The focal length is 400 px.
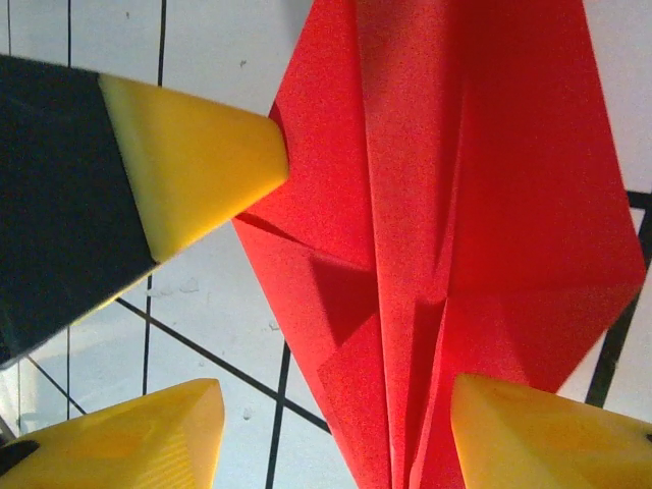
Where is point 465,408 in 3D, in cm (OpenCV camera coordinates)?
(2.9, 3.3, 8.3)

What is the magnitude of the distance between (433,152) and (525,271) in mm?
39

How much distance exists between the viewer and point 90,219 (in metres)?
0.072

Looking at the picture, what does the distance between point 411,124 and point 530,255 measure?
45mm

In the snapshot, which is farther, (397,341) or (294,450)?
(294,450)

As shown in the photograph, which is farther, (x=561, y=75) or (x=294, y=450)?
(x=294, y=450)

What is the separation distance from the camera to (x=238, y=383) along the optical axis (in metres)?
0.181

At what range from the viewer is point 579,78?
0.092 meters

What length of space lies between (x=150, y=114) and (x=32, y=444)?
0.059 meters

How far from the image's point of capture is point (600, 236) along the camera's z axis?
0.095m

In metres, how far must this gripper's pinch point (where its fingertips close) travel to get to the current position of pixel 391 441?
0.033

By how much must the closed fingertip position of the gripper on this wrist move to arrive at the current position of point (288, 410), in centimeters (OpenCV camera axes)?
(-1.7, 3.2, 7.1)

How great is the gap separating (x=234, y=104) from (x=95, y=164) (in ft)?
0.343

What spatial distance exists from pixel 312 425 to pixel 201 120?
12.4 centimetres

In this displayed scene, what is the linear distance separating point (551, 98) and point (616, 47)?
0.017m

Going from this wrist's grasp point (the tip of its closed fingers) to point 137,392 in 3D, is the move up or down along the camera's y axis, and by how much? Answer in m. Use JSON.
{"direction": "down", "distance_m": 0.051}

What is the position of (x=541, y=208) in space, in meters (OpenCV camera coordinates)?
(0.054, -0.010, 0.099)

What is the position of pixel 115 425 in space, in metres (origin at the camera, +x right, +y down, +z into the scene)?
(-0.037, 0.031, 0.071)

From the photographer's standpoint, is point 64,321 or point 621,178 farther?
point 621,178

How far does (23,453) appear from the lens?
0.063 meters

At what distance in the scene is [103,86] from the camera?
0.071 metres

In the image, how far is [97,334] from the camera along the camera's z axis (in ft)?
0.853

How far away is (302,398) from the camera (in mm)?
160

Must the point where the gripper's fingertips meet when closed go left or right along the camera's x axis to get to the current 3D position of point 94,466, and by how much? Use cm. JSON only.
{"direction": "left", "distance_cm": 3.6}

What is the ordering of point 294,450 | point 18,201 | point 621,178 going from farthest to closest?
point 294,450
point 621,178
point 18,201

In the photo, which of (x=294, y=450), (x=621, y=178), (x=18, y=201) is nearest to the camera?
(x=18, y=201)

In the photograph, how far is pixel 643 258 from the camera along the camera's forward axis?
92mm
